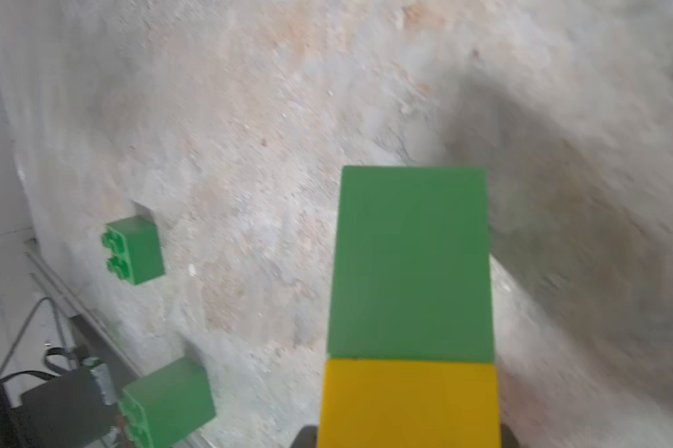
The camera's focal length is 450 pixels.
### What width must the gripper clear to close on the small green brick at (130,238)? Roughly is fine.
32 millimeters

